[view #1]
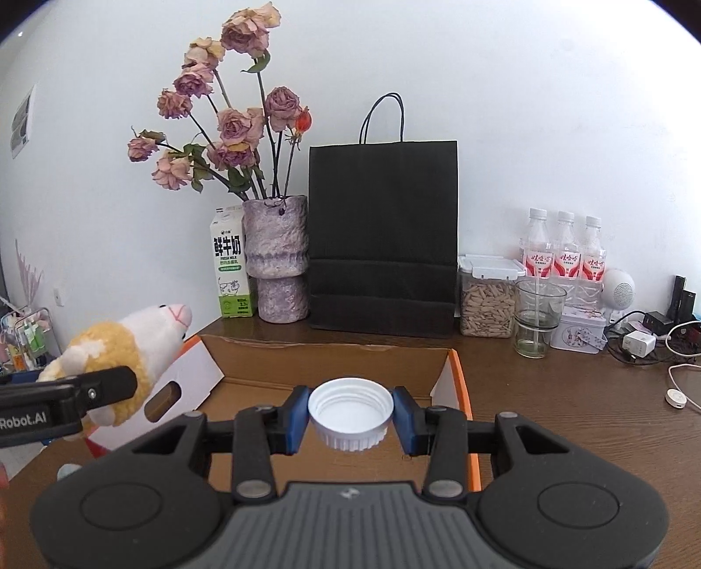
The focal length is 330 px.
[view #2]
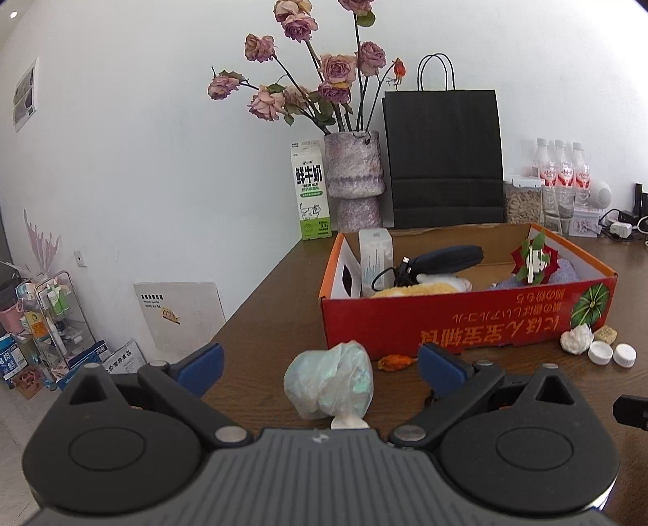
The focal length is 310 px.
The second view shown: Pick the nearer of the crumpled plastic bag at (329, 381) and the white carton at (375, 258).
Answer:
the crumpled plastic bag
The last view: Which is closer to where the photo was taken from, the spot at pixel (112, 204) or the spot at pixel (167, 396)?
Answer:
The closer one is the spot at pixel (167, 396).
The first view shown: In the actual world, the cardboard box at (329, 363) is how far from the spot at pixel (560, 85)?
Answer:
That's roughly 67.2 cm.
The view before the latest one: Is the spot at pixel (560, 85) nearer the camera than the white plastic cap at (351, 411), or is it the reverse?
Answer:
Closer: the white plastic cap at (351, 411)
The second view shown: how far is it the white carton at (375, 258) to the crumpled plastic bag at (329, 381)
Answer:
roughly 20.7 cm
